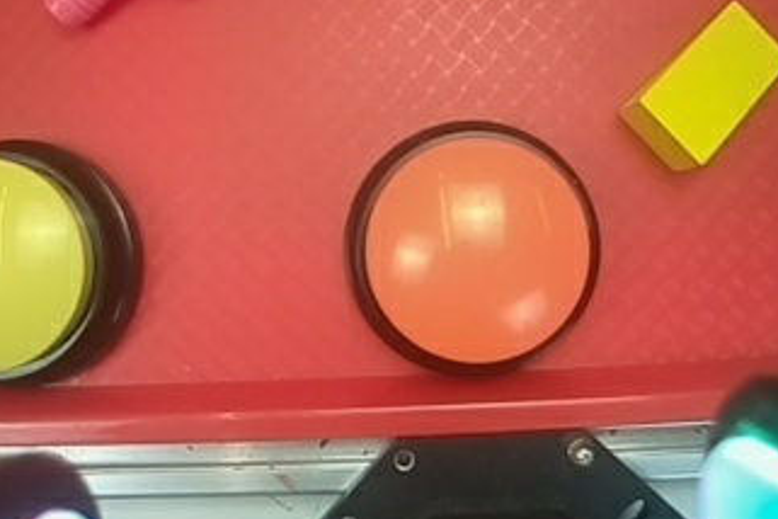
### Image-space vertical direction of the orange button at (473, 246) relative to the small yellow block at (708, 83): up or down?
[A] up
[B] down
B

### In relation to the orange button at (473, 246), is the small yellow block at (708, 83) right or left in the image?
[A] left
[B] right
B

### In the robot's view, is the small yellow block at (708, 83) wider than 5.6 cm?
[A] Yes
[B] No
B

